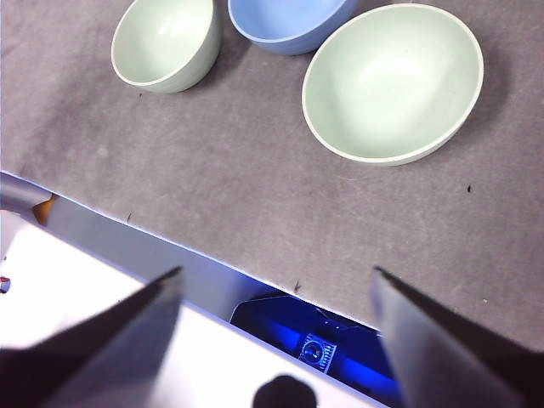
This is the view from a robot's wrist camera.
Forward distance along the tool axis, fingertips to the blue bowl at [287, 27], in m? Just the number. 0.343
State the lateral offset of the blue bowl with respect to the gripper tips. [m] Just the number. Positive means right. 0.011
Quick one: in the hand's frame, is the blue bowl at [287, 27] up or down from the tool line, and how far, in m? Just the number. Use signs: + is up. 0.099
